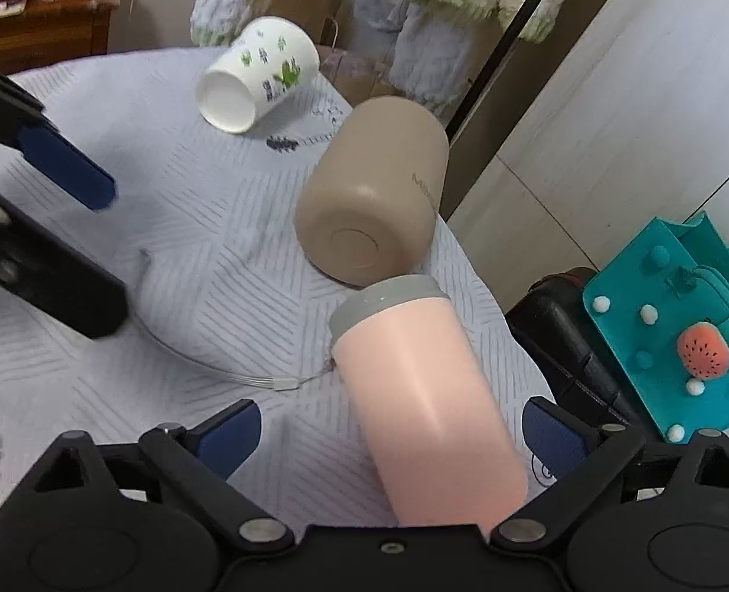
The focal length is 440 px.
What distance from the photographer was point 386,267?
23.1 centimetres

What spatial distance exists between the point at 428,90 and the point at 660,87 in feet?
1.643

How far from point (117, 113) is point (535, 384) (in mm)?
351

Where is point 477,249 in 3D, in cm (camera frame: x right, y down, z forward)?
(24.6, -10.3, 93.4)

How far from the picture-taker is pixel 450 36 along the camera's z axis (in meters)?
0.775

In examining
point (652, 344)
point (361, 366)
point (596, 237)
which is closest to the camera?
point (361, 366)

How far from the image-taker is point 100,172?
174 millimetres

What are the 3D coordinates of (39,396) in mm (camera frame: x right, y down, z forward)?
(-149, 44, 155)

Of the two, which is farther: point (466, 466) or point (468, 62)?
point (468, 62)

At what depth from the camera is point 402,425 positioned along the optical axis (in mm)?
173

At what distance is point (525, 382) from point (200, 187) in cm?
23.9

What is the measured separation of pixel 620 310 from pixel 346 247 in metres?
0.488

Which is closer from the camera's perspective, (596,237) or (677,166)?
(677,166)

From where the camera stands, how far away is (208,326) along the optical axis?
0.209 meters

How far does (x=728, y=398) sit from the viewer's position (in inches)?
16.24

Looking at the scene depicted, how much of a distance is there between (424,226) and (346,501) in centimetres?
13.9

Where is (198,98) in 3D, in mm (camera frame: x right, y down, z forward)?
(-121, -141, 277)

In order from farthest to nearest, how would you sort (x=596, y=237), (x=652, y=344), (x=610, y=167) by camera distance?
1. (x=596, y=237)
2. (x=610, y=167)
3. (x=652, y=344)

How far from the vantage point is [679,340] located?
442mm

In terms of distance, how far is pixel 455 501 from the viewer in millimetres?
156

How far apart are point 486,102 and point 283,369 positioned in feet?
3.138

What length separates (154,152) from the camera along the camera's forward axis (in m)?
0.258

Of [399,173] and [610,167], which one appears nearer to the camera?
[399,173]
